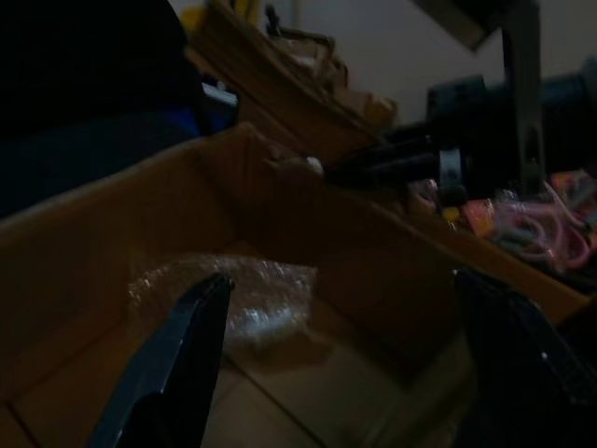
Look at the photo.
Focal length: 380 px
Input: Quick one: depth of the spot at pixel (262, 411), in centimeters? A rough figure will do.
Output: 29cm
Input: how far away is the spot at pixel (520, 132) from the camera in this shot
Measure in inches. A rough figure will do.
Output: 7in
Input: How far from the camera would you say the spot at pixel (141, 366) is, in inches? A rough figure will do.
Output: 3in
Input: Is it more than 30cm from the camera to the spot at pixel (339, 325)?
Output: yep
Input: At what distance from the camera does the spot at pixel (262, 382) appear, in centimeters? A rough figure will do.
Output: 31cm
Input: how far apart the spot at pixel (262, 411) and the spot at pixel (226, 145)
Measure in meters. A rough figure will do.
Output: 0.23m
